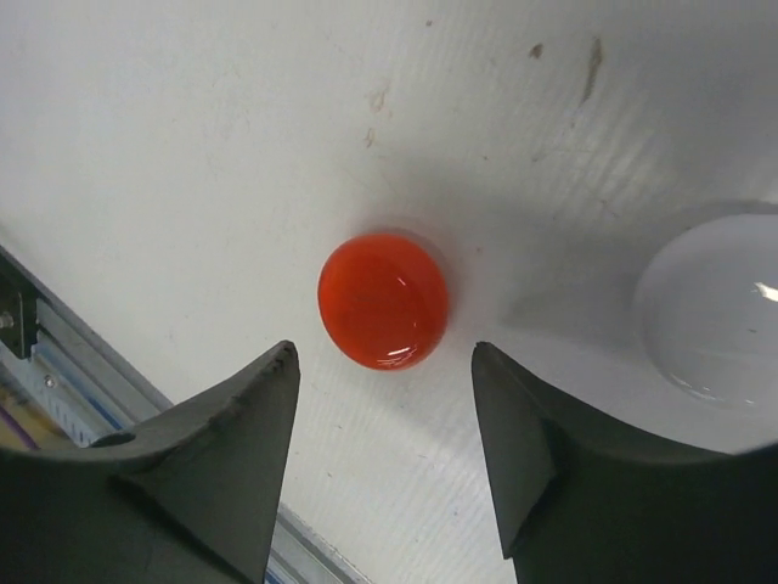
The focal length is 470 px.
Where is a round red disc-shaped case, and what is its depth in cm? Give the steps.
Position in the image: (383, 301)
Endpoints: (375, 234), (392, 370)
Size in pixels = sqrt((392 - 375)**2 + (370 - 234)**2) = 137 px
Actual size ~ 4.7 cm
Distance from the camera = focal length * actual size / size in pixels = 470 * 4.7 / 137 = 16.1 cm
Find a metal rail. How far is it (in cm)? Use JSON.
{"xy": [49, 365], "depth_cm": 36.0}
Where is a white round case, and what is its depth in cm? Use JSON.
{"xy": [711, 319], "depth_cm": 12.6}
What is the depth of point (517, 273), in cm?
15.1
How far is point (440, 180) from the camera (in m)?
0.156
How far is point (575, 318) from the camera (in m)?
0.145
